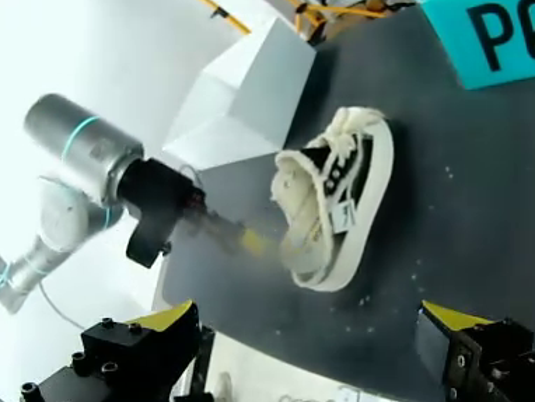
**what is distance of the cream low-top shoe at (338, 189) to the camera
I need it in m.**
Its depth is about 0.343 meters.

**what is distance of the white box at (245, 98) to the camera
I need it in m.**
Its depth is about 0.521 meters.

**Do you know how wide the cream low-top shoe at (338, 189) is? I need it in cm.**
14.2 centimeters or so.

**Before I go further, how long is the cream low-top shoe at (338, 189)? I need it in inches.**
It measures roughly 9.4 inches.

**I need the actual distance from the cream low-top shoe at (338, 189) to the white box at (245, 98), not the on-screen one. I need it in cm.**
Somewhere around 29.6 centimeters.

